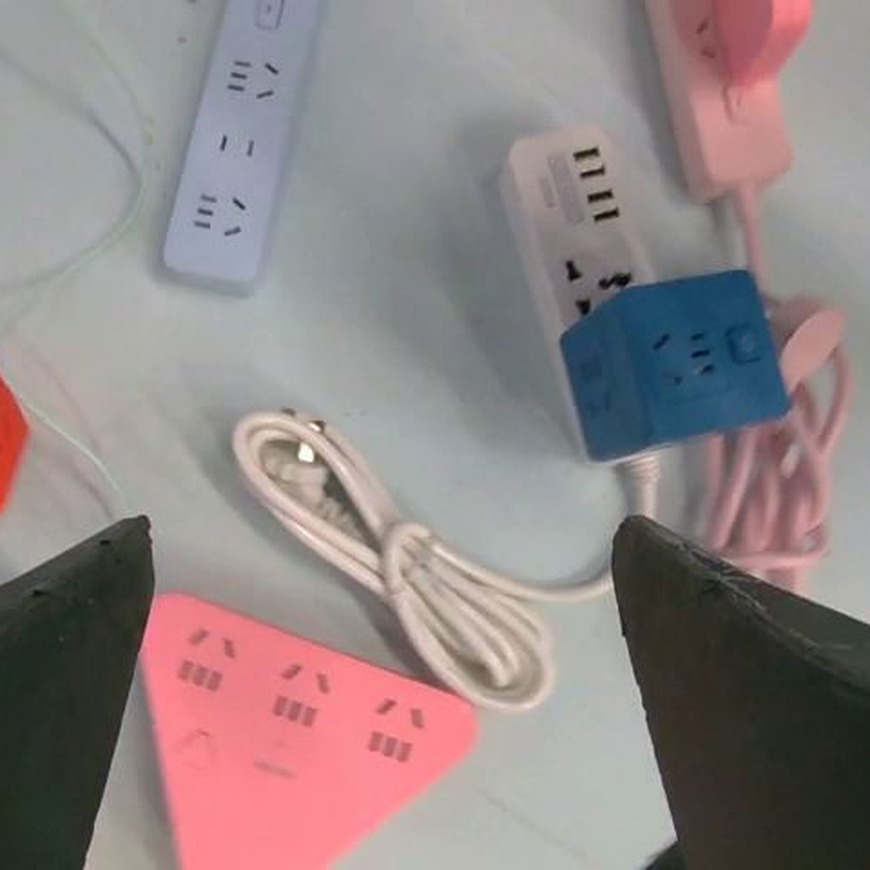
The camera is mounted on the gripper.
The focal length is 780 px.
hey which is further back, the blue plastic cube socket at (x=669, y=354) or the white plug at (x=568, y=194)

the white plug

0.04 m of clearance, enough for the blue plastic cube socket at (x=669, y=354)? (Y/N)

N

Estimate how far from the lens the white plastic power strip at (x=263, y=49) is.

0.373 m

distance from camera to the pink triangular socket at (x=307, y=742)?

0.319 m

